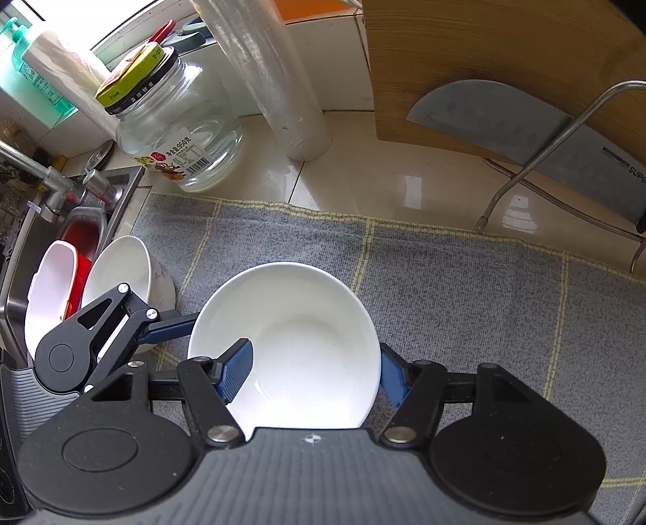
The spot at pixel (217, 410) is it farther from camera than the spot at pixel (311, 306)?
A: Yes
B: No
B: No
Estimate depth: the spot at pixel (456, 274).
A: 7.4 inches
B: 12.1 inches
A: 7.4 inches
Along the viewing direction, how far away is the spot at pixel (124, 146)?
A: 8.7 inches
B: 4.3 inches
A: 8.7 inches
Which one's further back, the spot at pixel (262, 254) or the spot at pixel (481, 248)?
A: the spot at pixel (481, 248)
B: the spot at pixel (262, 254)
B: the spot at pixel (262, 254)
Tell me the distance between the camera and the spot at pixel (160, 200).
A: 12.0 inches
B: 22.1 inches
A: 12.0 inches
